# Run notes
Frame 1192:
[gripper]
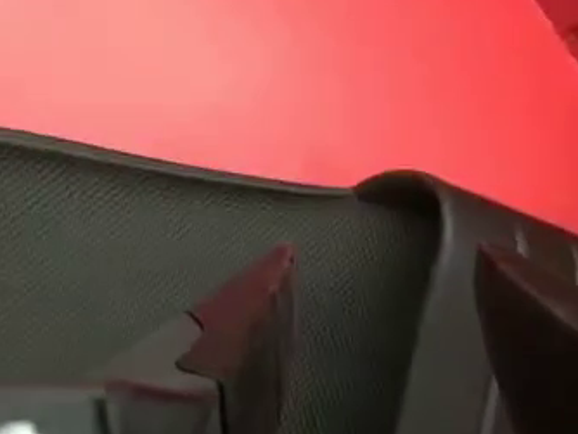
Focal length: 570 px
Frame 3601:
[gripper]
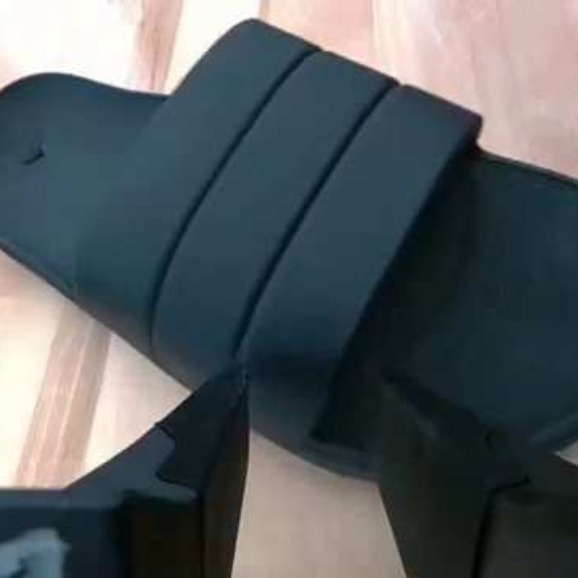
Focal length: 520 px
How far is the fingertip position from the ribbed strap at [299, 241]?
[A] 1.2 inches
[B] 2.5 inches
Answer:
A
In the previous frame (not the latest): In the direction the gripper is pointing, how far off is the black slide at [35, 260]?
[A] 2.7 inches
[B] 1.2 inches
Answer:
B
